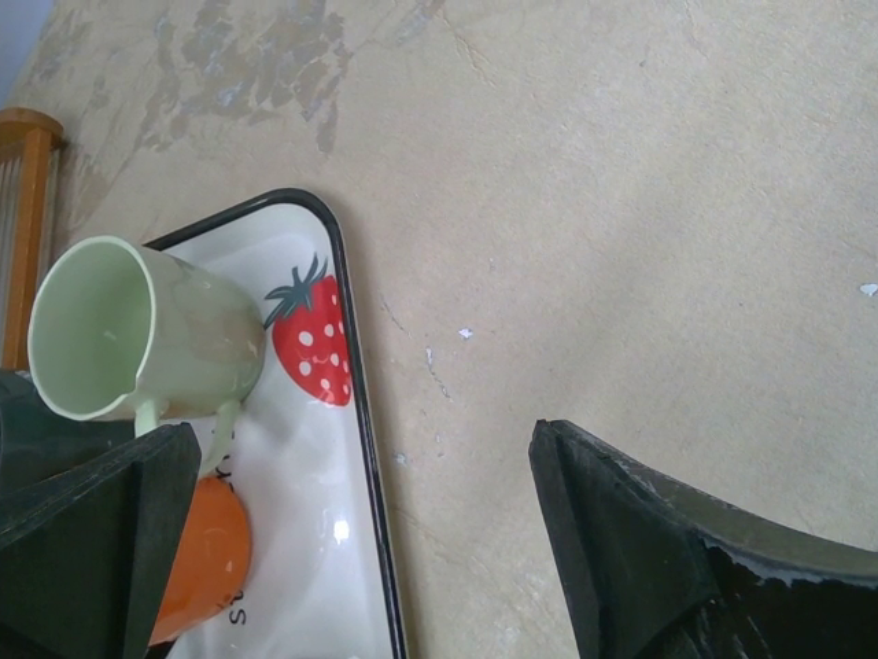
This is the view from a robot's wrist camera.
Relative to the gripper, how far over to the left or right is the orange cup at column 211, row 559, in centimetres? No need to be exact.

8 centimetres to the left.

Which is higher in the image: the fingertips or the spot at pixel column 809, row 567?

The fingertips.

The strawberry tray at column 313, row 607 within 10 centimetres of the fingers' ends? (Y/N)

N.

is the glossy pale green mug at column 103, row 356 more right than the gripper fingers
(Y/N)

N.

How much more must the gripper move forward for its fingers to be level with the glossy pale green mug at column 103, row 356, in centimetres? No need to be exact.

Approximately 12 centimetres.

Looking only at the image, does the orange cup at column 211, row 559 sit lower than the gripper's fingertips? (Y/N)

Y.

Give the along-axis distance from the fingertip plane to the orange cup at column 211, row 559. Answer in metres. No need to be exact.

Approximately 0.03 metres.

